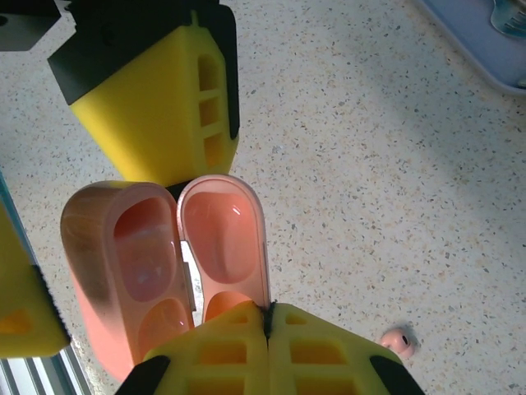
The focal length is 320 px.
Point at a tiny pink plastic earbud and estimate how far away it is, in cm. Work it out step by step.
Position in the image: (395, 339)
Opposite edges: (387, 332), (410, 356)
Size in pixels = √((410 - 387)² + (356 - 332)²) = 33 px
Real size ≈ 2.3 cm
Depth = focal length · real size / size in pixels = 320 · 2.3 / 33 = 22.3 cm
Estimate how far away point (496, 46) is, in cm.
25.8
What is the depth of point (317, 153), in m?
0.287
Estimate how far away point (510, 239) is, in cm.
24.0
